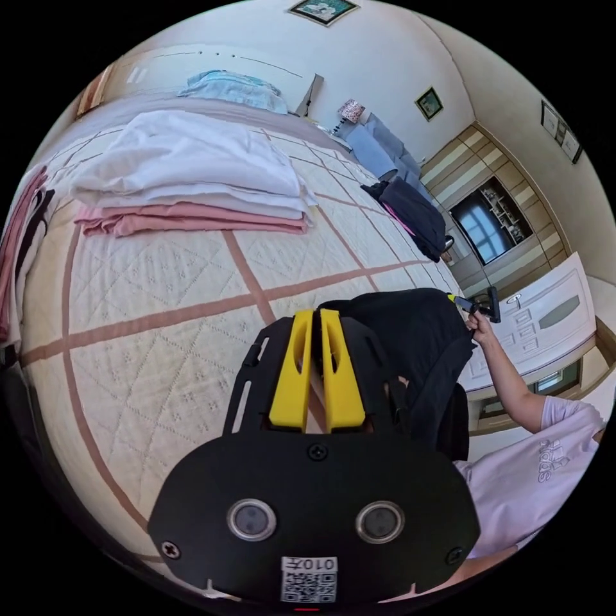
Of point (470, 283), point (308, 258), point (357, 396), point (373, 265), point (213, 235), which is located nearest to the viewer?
point (357, 396)

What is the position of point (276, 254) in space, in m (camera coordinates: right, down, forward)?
(-0.036, -0.065, 0.186)

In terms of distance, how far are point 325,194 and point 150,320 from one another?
1.244 ft

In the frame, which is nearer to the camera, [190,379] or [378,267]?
[190,379]

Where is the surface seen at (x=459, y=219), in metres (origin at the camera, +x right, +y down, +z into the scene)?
(2.681, -1.717, 2.306)

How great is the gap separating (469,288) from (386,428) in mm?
3812

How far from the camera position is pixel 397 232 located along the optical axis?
0.483m

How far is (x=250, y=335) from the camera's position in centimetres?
13.6

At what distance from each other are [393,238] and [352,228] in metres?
0.188

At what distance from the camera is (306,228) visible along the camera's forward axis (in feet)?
0.776

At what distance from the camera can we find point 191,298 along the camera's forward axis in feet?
0.400

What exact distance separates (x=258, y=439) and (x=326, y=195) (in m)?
0.410

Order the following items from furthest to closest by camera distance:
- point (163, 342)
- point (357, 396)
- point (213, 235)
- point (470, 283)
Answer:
point (470, 283)
point (213, 235)
point (163, 342)
point (357, 396)

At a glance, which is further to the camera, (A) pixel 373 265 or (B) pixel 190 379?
(A) pixel 373 265

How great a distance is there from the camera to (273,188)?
16.6 centimetres

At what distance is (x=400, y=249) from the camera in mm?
420

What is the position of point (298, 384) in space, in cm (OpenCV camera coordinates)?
(-0.5, 3.0, 7.5)

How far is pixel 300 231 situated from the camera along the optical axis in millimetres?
222

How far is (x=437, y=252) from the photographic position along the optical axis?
55.2cm

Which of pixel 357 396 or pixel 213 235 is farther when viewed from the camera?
pixel 213 235

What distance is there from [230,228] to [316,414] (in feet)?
0.641

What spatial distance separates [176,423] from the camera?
83mm
